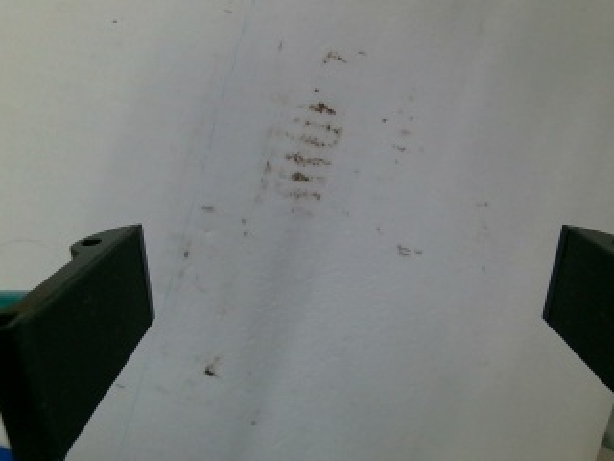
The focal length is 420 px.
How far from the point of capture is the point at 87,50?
0.262 m

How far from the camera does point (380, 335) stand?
26.7 cm

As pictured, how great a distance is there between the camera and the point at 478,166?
0.872 ft

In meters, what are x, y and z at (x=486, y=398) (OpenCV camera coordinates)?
(0.117, 0.109, 0.268)

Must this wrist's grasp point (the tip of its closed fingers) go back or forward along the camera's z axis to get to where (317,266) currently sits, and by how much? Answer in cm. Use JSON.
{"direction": "forward", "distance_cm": 15.2}

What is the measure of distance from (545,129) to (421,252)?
0.373 ft

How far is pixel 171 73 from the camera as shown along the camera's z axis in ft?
0.863

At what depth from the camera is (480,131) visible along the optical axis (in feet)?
0.872

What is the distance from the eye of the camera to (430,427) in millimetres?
268

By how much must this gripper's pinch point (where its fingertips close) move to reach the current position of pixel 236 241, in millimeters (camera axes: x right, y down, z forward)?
(-55, -1, 151)

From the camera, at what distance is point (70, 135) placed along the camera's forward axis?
0.263 metres

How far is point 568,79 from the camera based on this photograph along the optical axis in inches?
10.48

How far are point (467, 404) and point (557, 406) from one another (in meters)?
0.060

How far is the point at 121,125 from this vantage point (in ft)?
0.863

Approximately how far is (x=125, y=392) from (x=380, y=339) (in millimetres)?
166

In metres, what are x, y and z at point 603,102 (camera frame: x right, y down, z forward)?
(0.193, -0.083, 0.266)

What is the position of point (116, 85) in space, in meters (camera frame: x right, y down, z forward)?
(-0.120, -0.091, 0.263)

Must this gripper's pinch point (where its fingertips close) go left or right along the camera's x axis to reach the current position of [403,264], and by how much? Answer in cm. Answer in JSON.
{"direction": "right", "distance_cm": 5.1}

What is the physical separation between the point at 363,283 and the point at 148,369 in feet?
0.483

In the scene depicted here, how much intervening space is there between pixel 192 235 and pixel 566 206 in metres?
0.242

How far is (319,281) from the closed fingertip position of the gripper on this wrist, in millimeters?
154

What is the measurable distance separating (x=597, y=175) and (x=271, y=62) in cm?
22.3
